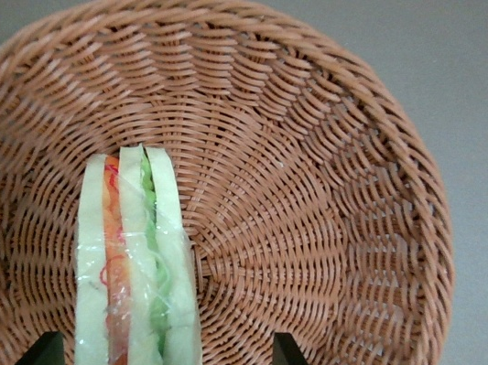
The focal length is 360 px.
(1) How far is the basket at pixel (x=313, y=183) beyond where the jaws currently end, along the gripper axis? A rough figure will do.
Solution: 7 centimetres
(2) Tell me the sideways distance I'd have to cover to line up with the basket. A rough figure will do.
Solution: right 8 centimetres
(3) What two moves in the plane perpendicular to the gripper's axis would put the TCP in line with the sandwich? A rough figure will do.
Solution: left 1 centimetre, up 3 centimetres
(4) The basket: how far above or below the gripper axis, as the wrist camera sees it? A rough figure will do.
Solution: up 7 centimetres
